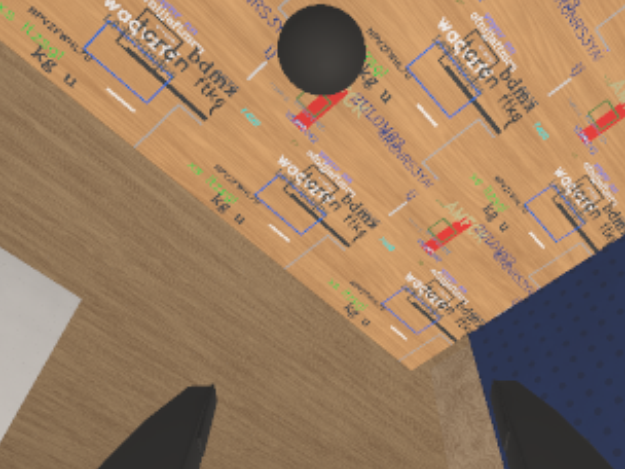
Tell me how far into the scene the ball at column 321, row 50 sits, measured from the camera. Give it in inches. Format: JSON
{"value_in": 14.5}
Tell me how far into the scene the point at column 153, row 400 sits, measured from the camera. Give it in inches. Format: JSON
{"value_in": 77.3}
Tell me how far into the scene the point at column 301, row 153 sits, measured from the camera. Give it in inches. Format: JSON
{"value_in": 18.8}
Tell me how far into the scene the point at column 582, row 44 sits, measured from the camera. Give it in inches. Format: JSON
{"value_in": 16.3}
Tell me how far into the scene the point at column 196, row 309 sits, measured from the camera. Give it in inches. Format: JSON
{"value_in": 68.5}
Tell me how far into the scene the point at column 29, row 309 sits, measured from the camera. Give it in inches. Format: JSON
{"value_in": 62.3}
